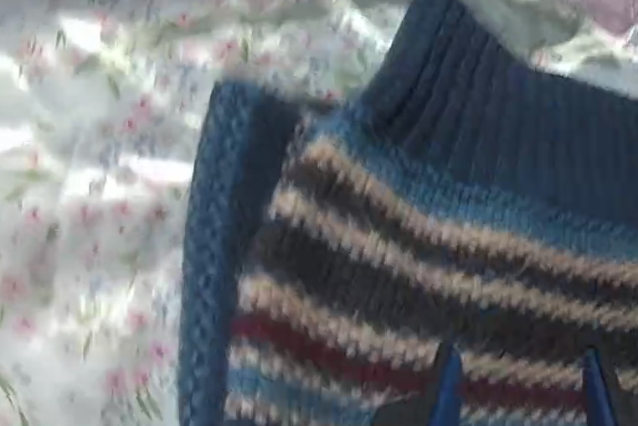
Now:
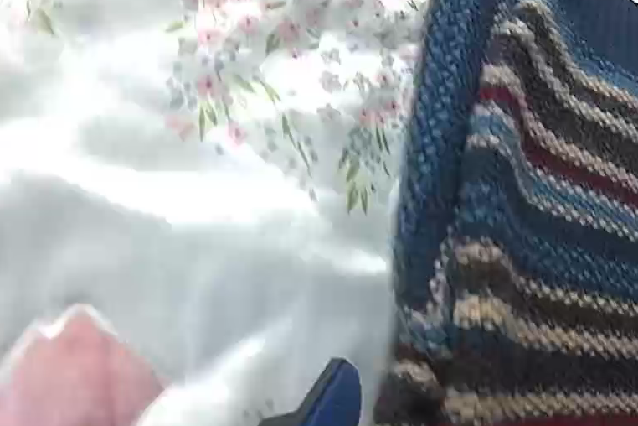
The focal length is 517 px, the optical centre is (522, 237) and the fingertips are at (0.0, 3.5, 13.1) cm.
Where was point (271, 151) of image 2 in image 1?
out of view
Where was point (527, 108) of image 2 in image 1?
[331, 317]
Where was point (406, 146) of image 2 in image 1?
[179, 405]
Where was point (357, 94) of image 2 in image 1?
[101, 356]
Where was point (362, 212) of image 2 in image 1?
out of view
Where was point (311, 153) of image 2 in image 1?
out of view
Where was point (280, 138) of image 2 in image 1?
out of view
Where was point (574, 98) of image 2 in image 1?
[422, 267]
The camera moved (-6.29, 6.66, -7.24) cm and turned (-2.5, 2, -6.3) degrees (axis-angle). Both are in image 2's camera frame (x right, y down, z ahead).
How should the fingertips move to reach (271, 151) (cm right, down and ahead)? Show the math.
Same point in image 1: out of view, so can't triangulate
Estimated depth ≈ 14.6 cm
Right of the camera ≈ -7.8 cm
Down from the camera ≈ -2.7 cm
From the fingertips = (right, down, depth) − fingertips = (-7.8, -2.7, 14.6) − (0.0, 3.5, 13.1) = (-7.8, -6.2, 1.5) cm
Is that point where the fingertips would close? no
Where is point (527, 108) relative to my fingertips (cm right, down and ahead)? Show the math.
Same point in image 1: (331, 317)
Lens distortion: small
Without the rotation = (331, 317) rotated by (2.5, -2, 6.3) degrees = (305, 272)
Shift in x = 305 − 527 = -222 px
Pixels from centre = 305 − 522 = -217 px
Depth = (focal length × move right − pixels from centre × move ahead) / shift = (517 × (-6.29) − (-217) × (-7.24)) / (-222) = (-3251.93 − 1571.08) / (-222) = -4823.01 / (-222) = 21.7 cm
Right of the camera = (x − centre x) × depth / focal length = (527 − 522) × 21.7 / 517 = 0.2 cm
Down from the camera = (y − centre y) × depth / focal length = (108 − 237) × 21.7 / 517 = -5.4 cm
From the fingertips = (right, down, depth) − fingertips = (0.2, -5.4, 21.7) − (0.0, 3.5, 13.1) = (0.2, -8.9, 8.6) cm
Is that point where the fingertips would close? no
